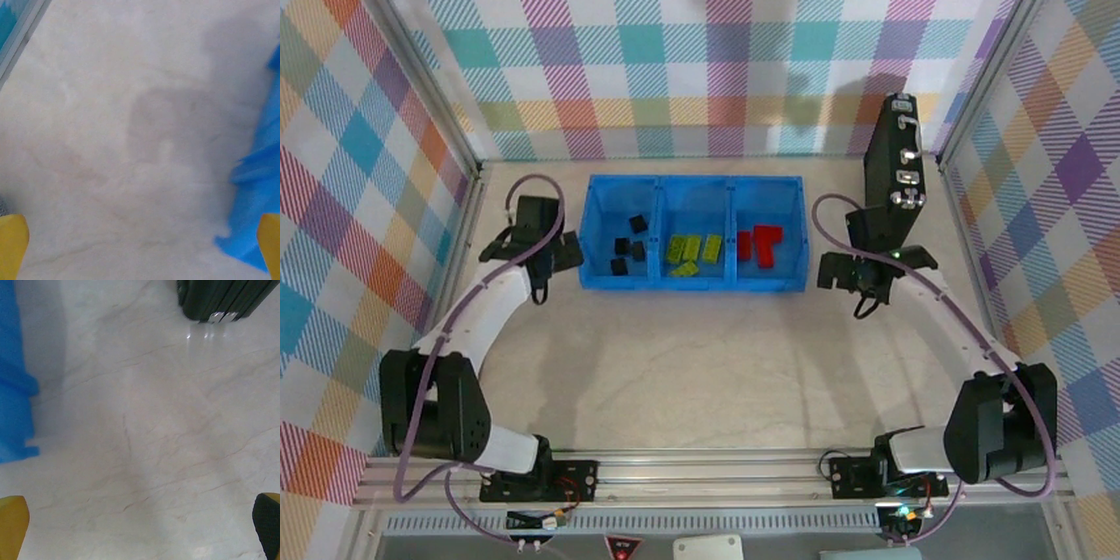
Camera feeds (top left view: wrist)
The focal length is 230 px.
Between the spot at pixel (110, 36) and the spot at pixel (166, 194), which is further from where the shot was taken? the spot at pixel (110, 36)
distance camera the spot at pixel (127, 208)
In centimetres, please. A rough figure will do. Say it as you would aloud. twenty-three centimetres
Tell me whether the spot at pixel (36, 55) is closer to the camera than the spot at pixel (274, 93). no
